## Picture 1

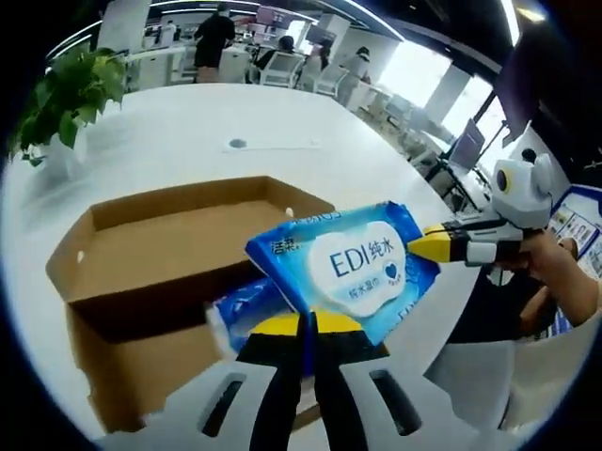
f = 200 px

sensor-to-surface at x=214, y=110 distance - 497 mm
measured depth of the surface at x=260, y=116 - 553 mm
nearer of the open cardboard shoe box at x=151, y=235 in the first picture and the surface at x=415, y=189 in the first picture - the open cardboard shoe box at x=151, y=235 in the first picture
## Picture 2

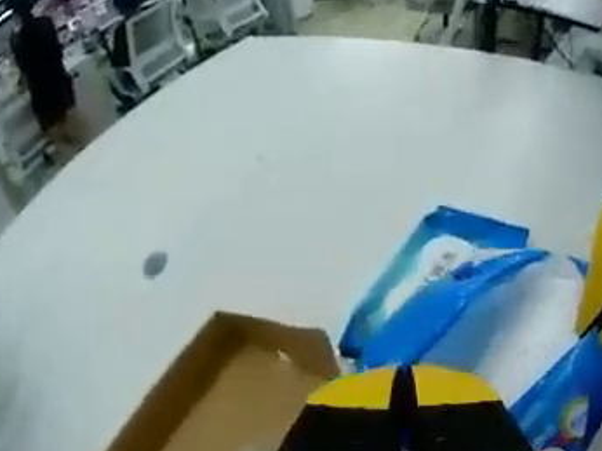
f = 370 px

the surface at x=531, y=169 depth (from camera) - 385 mm
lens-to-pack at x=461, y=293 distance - 127 mm
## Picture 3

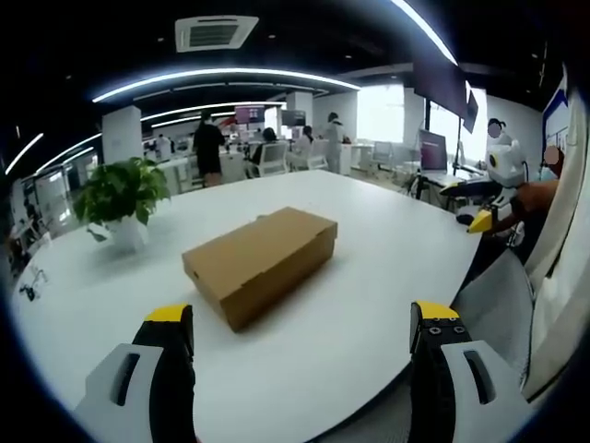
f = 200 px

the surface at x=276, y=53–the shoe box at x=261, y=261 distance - 4612 mm
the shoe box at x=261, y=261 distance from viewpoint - 309 mm
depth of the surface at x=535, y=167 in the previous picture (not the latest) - 384 mm
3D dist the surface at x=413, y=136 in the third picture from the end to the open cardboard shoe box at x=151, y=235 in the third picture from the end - 2725 mm
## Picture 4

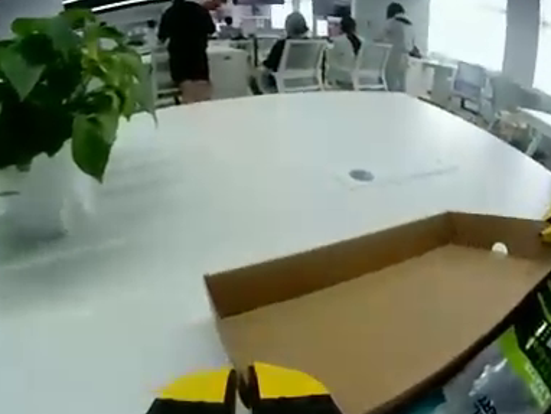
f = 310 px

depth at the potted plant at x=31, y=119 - 230 mm
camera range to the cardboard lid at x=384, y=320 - 184 mm
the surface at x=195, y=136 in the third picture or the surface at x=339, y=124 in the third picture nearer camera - the surface at x=195, y=136 in the third picture
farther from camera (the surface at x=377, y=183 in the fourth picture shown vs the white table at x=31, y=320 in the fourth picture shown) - the surface at x=377, y=183 in the fourth picture shown
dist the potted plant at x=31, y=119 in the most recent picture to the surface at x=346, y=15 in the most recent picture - 3982 mm
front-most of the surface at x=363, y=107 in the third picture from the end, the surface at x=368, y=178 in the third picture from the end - the surface at x=368, y=178 in the third picture from the end
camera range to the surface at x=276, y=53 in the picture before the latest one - 3049 mm
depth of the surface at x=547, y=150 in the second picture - 398 mm
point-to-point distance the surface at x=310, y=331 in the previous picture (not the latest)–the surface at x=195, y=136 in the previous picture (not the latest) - 2934 mm
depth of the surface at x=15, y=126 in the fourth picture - 219 mm
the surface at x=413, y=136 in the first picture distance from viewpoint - 2127 mm
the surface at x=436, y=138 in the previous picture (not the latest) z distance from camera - 869 mm
